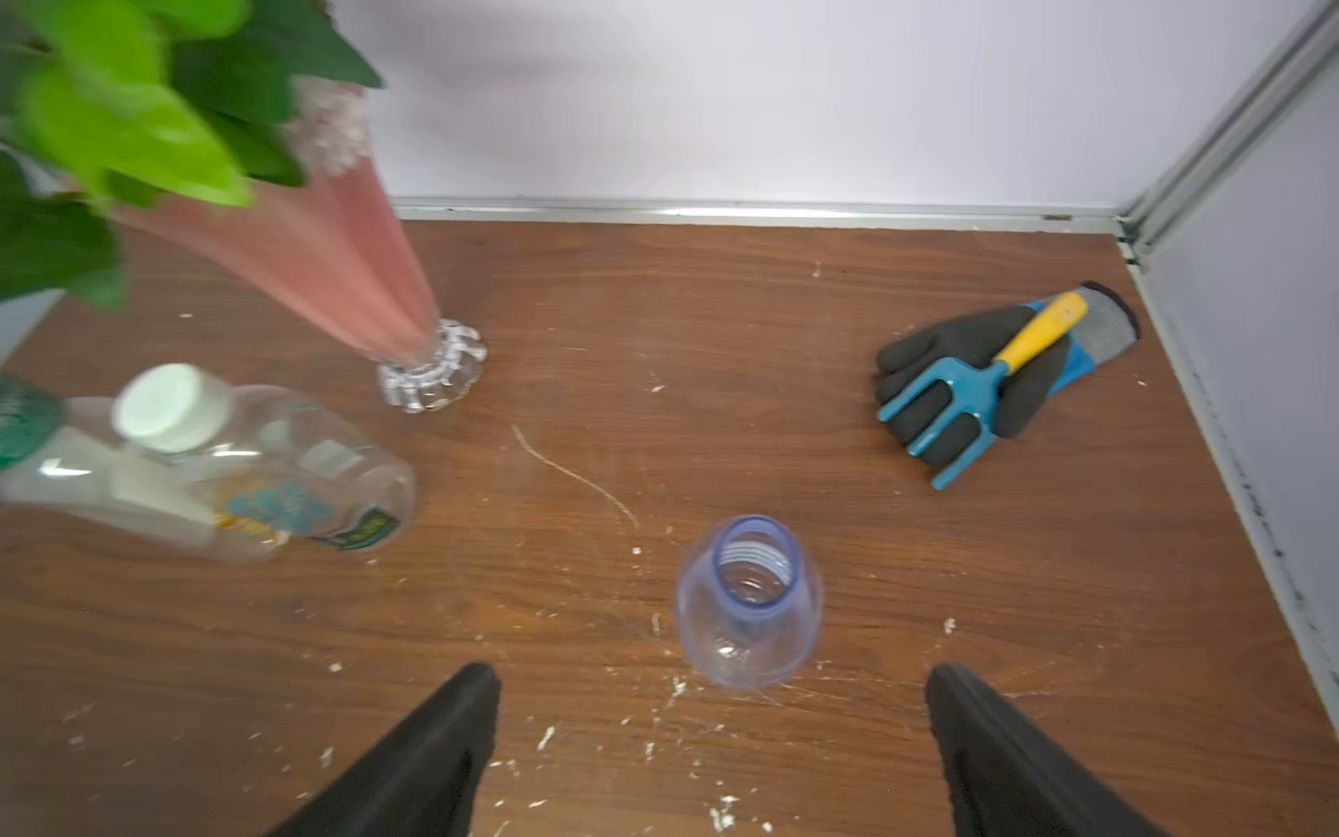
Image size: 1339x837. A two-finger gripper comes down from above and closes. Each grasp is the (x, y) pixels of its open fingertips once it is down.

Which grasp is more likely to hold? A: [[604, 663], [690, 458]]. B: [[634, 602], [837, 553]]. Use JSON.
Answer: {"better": "B", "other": "misses"}

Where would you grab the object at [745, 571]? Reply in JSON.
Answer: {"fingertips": [[663, 566], [817, 649]]}

